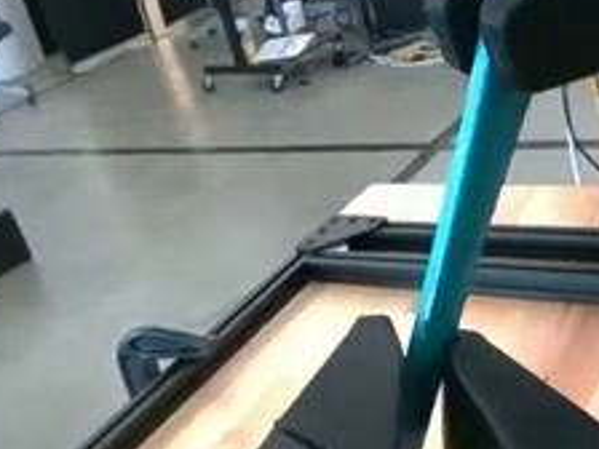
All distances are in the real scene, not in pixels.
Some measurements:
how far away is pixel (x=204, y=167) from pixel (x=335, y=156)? Approximately 0.62 m
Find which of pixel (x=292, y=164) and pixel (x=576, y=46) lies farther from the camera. Pixel (x=292, y=164)
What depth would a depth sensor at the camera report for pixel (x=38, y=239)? Approximately 3.43 m
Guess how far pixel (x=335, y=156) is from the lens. Approximately 3.42 m
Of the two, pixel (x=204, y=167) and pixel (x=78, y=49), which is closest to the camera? Pixel (x=204, y=167)
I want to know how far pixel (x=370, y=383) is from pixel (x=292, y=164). Approximately 3.37 m
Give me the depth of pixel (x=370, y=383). Approximately 0.09 m
